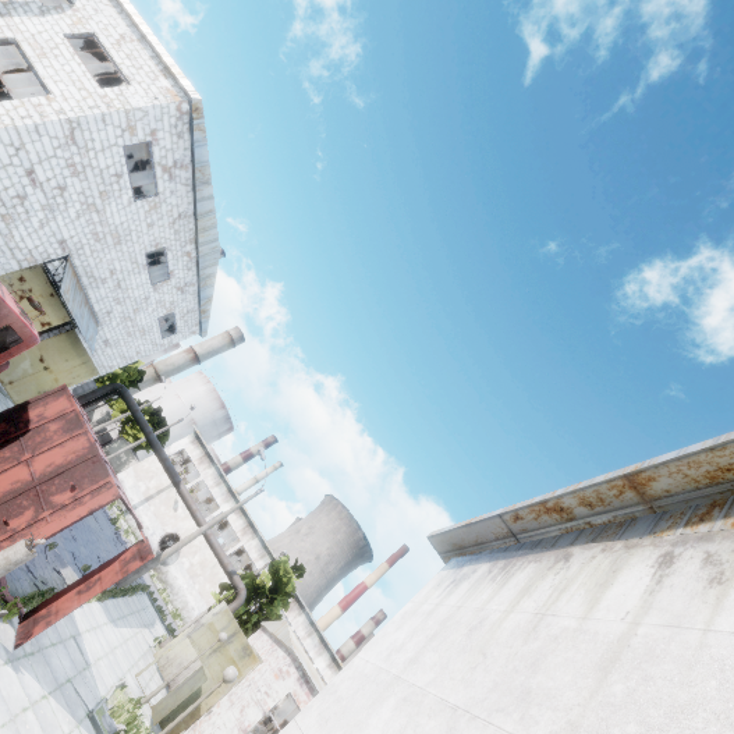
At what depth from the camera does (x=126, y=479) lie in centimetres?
4758

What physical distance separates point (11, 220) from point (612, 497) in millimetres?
20672

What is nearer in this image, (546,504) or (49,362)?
(546,504)

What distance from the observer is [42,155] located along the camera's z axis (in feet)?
49.7

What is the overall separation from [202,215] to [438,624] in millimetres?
20690

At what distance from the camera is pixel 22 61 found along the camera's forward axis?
1596 cm

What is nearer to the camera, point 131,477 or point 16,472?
point 16,472

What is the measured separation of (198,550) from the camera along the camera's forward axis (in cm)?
4688

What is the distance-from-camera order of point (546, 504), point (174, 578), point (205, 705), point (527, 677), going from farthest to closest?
point (174, 578) > point (205, 705) > point (546, 504) > point (527, 677)

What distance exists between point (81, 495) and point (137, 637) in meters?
15.7

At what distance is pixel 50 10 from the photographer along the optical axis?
16240mm

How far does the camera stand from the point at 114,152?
652 inches

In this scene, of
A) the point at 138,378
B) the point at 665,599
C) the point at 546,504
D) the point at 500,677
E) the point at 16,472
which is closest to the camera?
the point at 665,599

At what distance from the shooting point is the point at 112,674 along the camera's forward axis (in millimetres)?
16097

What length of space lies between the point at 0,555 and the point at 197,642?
483 inches

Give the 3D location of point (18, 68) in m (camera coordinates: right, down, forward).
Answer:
(-21.30, -18.36, 27.38)

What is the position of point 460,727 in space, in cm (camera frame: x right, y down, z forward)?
(96, 363, 464)

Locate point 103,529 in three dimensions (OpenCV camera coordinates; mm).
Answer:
(-17678, 10891, 31315)

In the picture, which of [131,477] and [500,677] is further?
[131,477]

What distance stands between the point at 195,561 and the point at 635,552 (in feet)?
161

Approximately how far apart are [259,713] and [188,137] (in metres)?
21.3

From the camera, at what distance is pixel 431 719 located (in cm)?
512

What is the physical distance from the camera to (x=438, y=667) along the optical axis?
6018 mm
